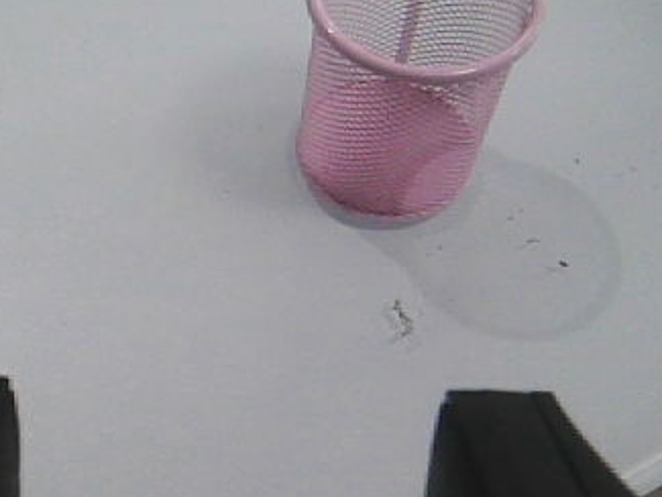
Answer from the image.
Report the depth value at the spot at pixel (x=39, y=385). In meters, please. 0.384 m.
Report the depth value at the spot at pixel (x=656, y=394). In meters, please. 0.408 m.
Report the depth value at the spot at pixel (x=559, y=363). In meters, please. 0.411 m.
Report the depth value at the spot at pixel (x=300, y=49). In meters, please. 0.494 m.
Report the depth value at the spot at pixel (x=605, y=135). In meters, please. 0.479 m.
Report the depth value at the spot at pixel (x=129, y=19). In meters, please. 0.497 m.
